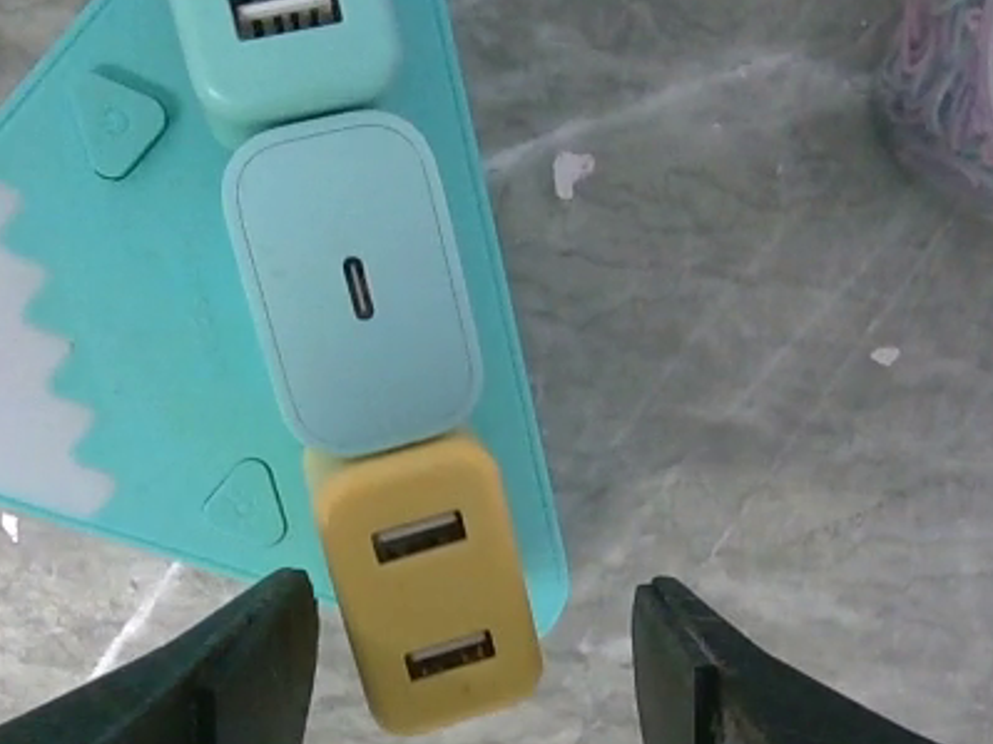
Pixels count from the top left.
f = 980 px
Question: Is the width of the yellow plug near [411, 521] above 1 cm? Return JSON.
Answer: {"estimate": true}

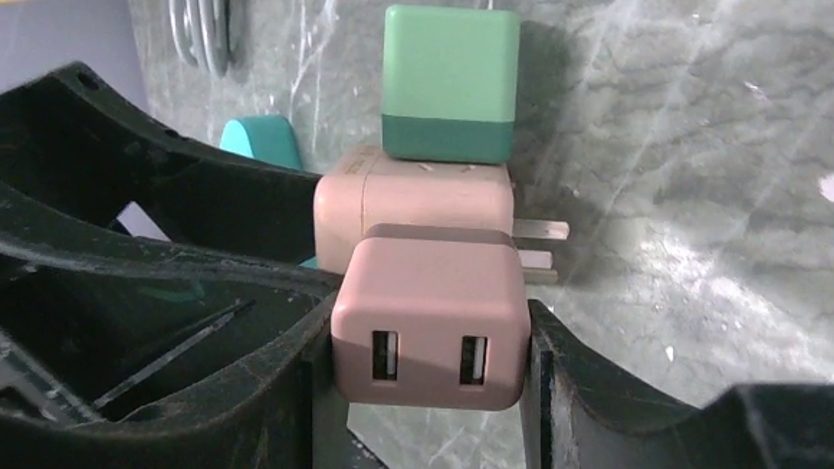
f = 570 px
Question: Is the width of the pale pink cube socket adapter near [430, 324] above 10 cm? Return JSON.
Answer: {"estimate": false}

